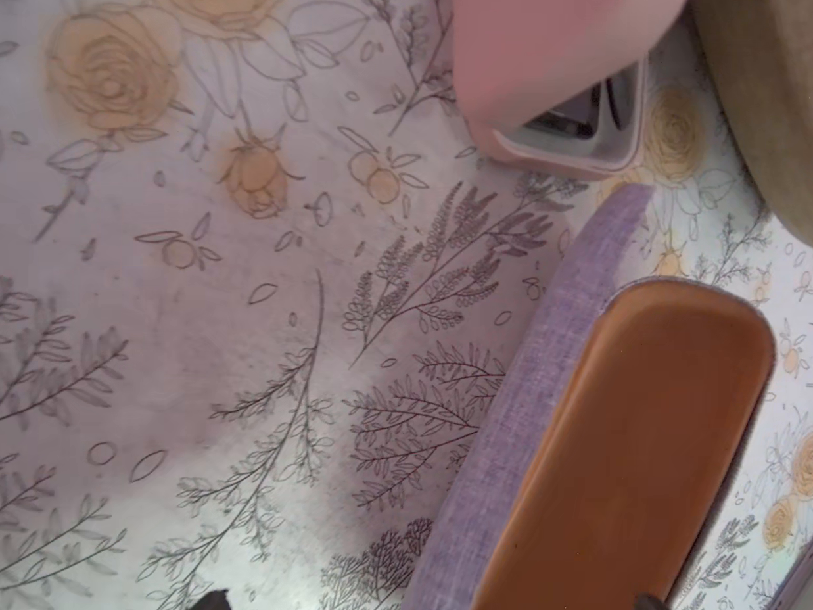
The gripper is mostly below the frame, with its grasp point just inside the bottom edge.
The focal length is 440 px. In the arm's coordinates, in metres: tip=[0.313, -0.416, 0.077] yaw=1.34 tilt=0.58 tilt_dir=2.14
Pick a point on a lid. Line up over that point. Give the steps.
Lid: pixel (557, 14)
Where the gripper would land: (369, 504)
Error right in the image ≈ 0.029 m
Error up in the image ≈ 0.124 m
Image right, in the arm's axes = (cos(yaw), sin(yaw)) = (cos(1.34), sin(1.34)) = (0.229, 0.973)
Image up, in the arm's axes = (-sin(yaw), cos(yaw)) = (-0.973, 0.229)
Move = error right × image right + error up × image up = 0.029 × (0.229, 0.973) + 0.124 × (-0.973, 0.229) = (-0.114, 0.057) m
Target = tip + move = (0.313, -0.416) + (-0.114, 0.057) = (0.199, -0.359) m
Distance to move = √((-0.114)² + 0.057²) = 0.127 m
Lined up to begin with (within 0.02 m)? 0.127 ≥ 0.02, so no
